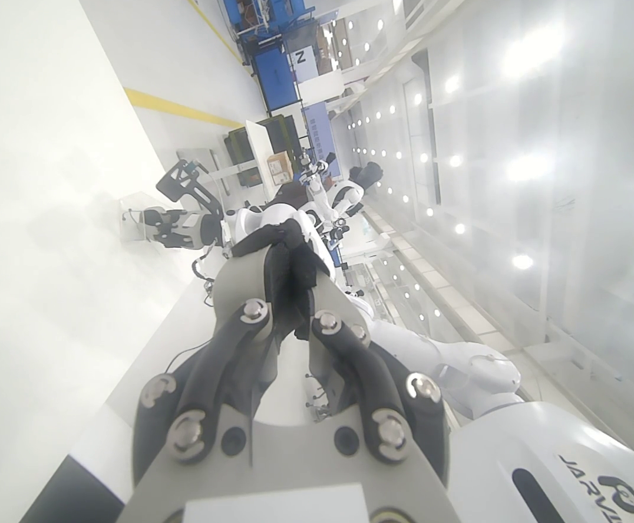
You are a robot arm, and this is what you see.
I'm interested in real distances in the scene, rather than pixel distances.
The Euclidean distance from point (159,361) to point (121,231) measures 115.8cm.
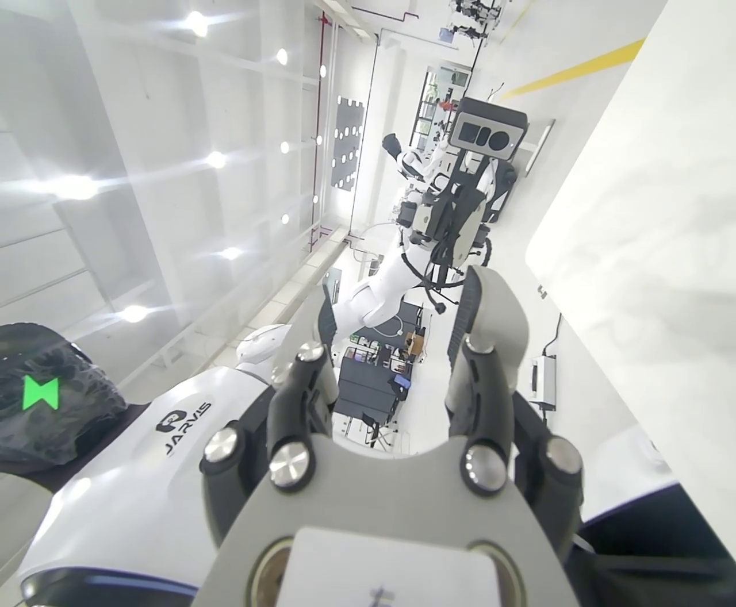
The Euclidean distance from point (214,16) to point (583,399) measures 735.2cm.
